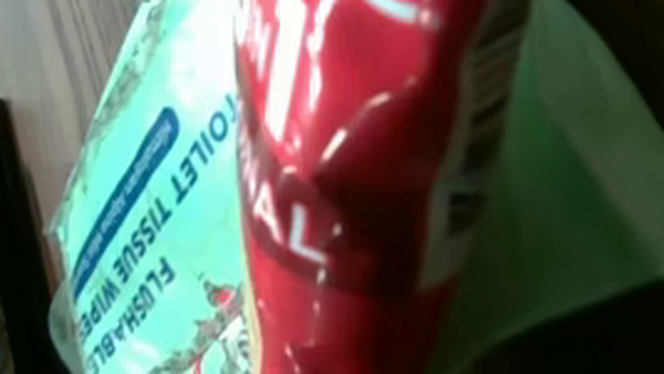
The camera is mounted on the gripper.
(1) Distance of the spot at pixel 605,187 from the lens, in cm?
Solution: 7.0 cm
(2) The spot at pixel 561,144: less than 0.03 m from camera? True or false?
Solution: false
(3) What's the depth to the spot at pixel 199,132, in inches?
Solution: 4.0 in
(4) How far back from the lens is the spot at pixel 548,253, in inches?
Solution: 2.8 in
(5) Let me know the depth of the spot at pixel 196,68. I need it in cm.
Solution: 10.0 cm
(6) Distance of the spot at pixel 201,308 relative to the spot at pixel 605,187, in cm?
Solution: 5.9 cm
